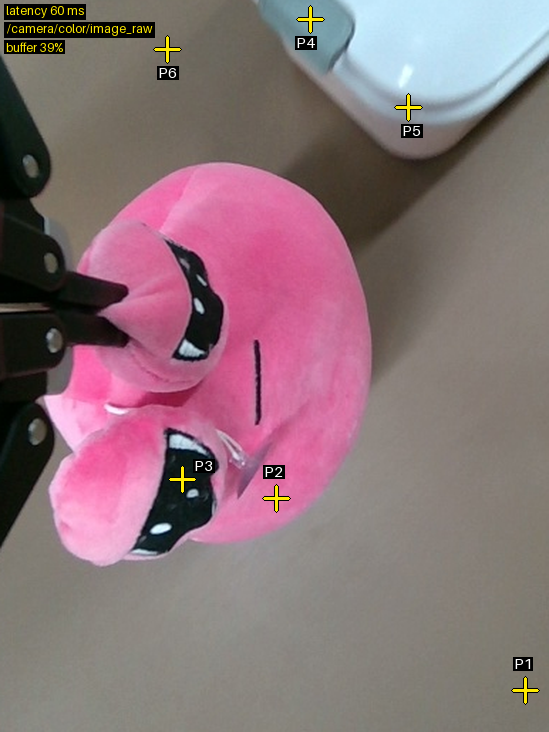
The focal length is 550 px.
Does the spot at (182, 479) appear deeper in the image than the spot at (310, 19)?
no
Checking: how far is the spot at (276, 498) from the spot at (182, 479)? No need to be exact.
6 cm
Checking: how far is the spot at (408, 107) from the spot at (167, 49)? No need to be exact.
29 cm
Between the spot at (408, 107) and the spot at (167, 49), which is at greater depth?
the spot at (167, 49)
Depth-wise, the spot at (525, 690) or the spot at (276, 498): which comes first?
the spot at (276, 498)
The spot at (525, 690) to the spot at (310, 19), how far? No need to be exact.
54 cm
